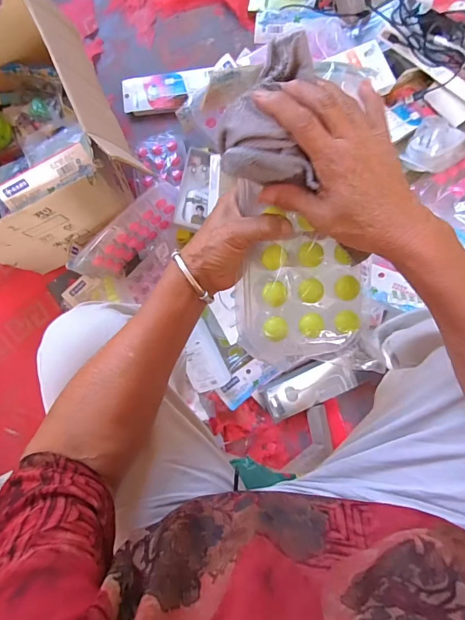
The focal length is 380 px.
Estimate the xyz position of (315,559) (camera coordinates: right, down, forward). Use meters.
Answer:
(0.051, 0.156, 0.258)

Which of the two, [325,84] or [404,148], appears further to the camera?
[404,148]

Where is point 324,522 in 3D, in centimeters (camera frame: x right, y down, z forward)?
(6.4, 14.9, 28.9)

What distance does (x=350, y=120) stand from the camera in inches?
10.89

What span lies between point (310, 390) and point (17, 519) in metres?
0.591

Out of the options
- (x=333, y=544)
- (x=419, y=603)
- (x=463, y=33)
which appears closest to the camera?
(x=419, y=603)

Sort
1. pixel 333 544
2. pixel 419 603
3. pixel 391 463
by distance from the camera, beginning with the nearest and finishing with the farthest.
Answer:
pixel 419 603
pixel 333 544
pixel 391 463

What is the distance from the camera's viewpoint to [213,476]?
402mm

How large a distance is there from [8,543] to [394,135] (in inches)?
27.39

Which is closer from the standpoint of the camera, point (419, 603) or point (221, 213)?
point (419, 603)

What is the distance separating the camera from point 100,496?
275 millimetres

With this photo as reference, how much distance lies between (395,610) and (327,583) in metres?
0.042

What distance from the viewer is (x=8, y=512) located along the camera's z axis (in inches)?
9.62

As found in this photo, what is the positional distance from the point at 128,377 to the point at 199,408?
0.469 m

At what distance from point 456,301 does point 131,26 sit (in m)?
0.919

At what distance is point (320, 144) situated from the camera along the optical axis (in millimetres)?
262

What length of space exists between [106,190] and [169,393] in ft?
1.220

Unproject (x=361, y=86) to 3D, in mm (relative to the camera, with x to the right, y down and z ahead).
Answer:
(102, -179, 294)

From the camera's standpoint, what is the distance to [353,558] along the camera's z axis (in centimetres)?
26.6

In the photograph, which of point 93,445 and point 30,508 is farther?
point 93,445

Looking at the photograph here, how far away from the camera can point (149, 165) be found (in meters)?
0.765

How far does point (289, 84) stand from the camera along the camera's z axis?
0.273m

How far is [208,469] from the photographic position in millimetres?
401
